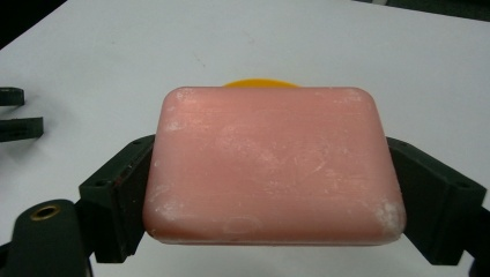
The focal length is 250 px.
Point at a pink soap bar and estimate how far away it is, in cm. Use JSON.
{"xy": [273, 176], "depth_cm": 7.0}
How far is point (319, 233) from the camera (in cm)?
6.6
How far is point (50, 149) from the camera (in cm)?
28.2
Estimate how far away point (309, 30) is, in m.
0.327
